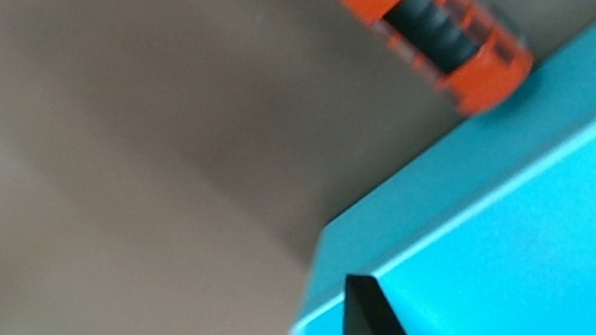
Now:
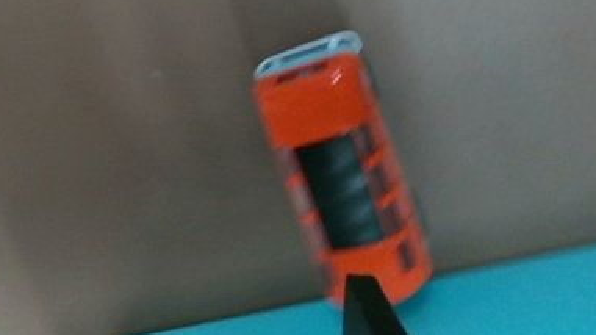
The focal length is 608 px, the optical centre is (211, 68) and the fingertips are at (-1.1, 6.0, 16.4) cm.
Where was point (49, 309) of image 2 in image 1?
[269, 224]
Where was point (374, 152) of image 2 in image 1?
out of view
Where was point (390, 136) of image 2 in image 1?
out of view
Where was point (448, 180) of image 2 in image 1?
out of view
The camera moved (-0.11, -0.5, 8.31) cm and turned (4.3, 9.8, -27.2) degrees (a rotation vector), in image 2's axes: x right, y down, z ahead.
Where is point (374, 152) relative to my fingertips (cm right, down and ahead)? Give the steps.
Same point in image 1: out of view, so can't triangulate
Depth by eye ~ 25.7 cm
Right of the camera = (x - centre x) * depth / focal length = (374 - 211) * 25.7 / 608 = 6.9 cm
Down from the camera = (y - centre y) * depth / focal length = (152 - 68) * 25.7 / 608 = 3.6 cm
From the fingertips = (right, down, depth) - fingertips = (6.9, 3.6, 25.7) - (-1.1, 6.0, 16.4) = (8.0, -2.4, 9.3) cm
Would closing now pinch that exact spot? no
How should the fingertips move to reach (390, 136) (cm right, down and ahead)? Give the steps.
Same point in image 1: out of view, so can't triangulate
Depth by eye ~ 30.0 cm
Right of the camera = (x - centre x) * depth / focal length = (390 - 211) * 30.0 / 608 = 8.8 cm
Down from the camera = (y - centre y) * depth / focal length = (136 - 68) * 30.0 / 608 = 3.4 cm
From the fingertips = (right, down, depth) - fingertips = (8.8, 3.4, 30.0) - (-1.1, 6.0, 16.4) = (9.9, -2.6, 13.6) cm
Would closing now pinch that exact spot? no
